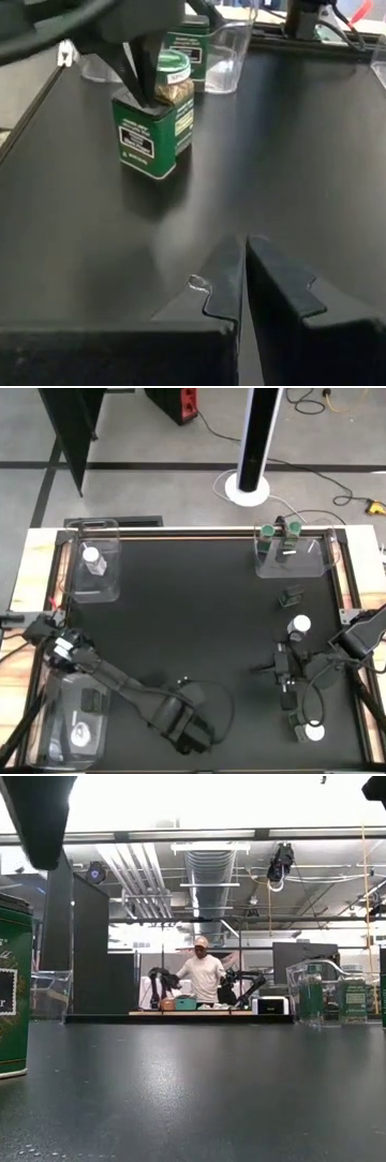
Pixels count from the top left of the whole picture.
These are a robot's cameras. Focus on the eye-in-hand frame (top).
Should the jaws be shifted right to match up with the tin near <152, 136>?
no
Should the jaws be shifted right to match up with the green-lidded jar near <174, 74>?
no
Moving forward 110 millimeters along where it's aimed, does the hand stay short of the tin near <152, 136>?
yes
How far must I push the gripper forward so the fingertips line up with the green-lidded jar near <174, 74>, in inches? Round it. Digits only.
10
